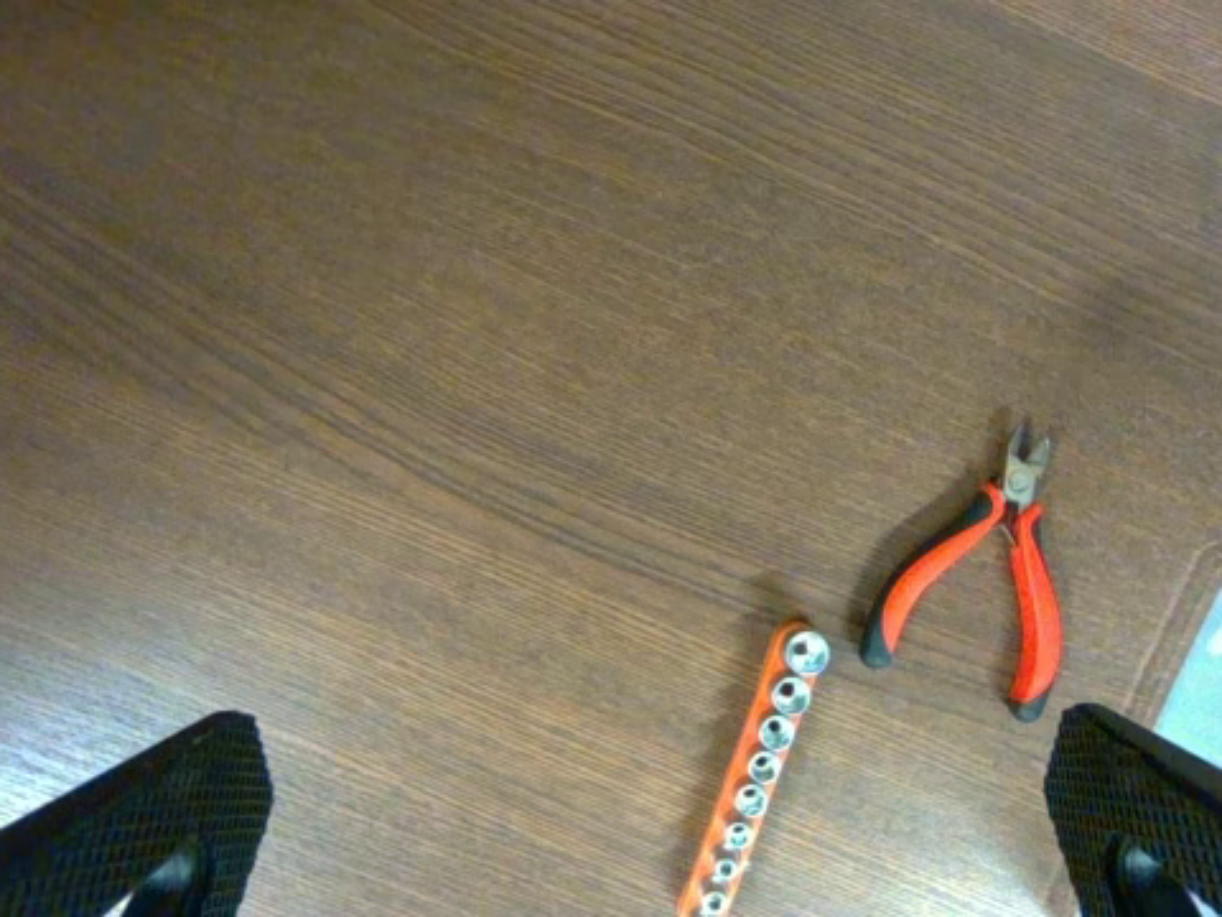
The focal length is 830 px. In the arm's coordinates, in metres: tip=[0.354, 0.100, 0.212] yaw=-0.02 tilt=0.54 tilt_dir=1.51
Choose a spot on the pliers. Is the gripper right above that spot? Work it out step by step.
Pliers: at (1004, 505)
Where the gripper would land: (648, 598)
Gap right in the picture ~ 0.136 m
Gap up in the picture ~ 0.037 m
Picture right, in the arm's axes = (cos(yaw), sin(yaw)) = (cos(-0.02), sin(-0.02)) = (1.000, -0.020)
Picture up, in the arm's axes = (-sin(yaw), cos(yaw)) = (0.020, 1.000)
Move = gap right * picture right + gap up * picture up = 0.136 * (1.000, -0.020) + 0.037 * (0.020, 1.000) = (0.137, 0.034) m
New position = tip + move = (0.354, 0.100) + (0.137, 0.034) = (0.491, 0.134) m
Length of the move = sqrt(0.137**2 + 0.034**2) = 0.141 m
Lined up (within 0.02 m)? 0.141 >= 0.02, so no
